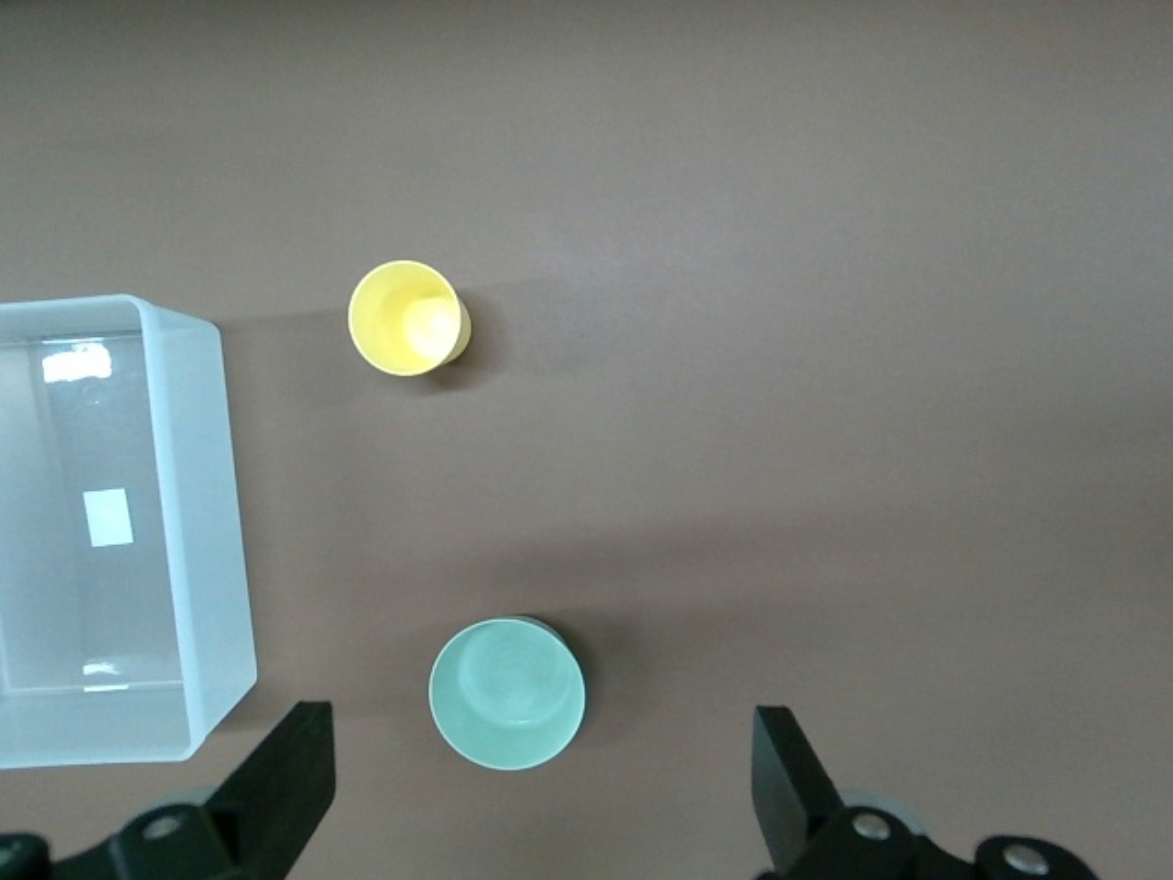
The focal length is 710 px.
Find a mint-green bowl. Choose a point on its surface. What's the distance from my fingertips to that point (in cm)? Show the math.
Where the fingertips would meet: pixel (547, 716), depth ≈ 16.4 cm
Mint-green bowl: pixel (506, 688), depth ≈ 58.3 cm
Forward = object depth - fingertip depth = 58.3 - 16.4 = 41.9 cm
Right of the fingertips ≈ -6.0 cm
Down from the fingertips ≈ 13.5 cm
Straight-line distance = √(forward² + right² + down²) = √(41.9² + (-6.0)² + 13.5²) = 44.4 cm
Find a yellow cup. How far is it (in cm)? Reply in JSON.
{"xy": [409, 319], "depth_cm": 55.3}
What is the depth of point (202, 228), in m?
0.555
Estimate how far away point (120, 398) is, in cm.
57.0
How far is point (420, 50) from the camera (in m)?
0.535
